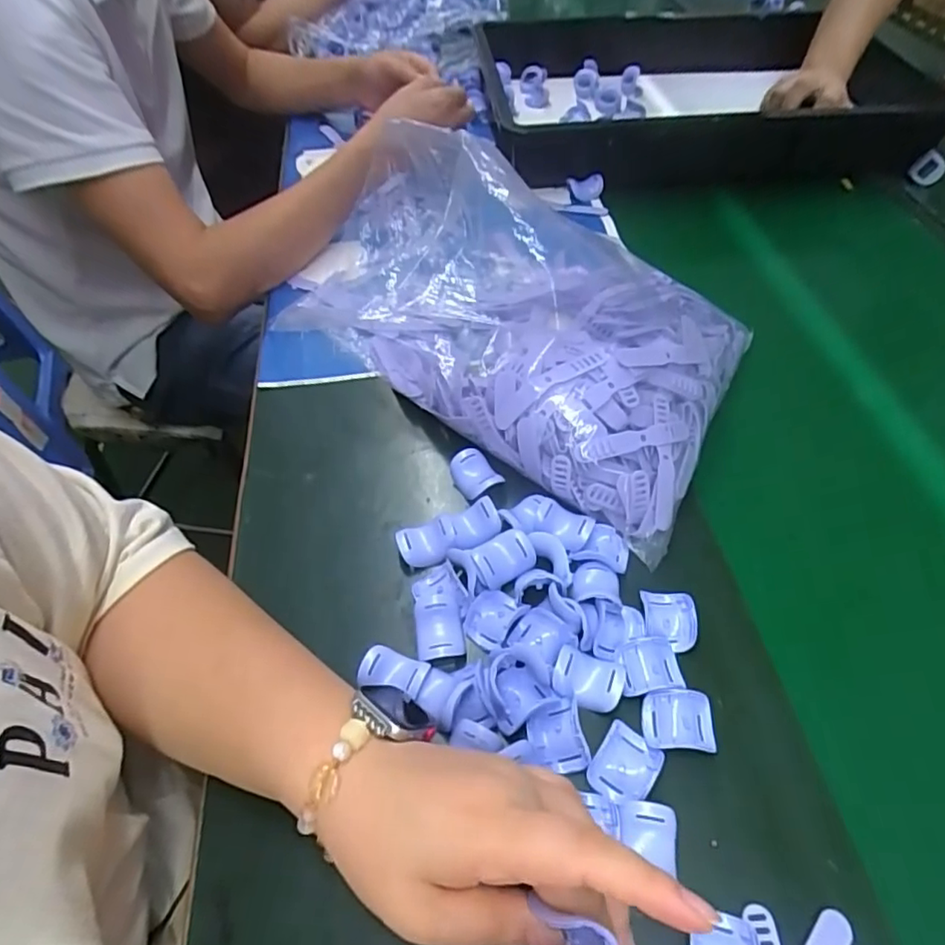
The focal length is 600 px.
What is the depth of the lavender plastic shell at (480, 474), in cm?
44.1
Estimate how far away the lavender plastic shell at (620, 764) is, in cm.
31.8
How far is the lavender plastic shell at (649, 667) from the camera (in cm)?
34.7
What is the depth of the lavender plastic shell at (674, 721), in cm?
33.0
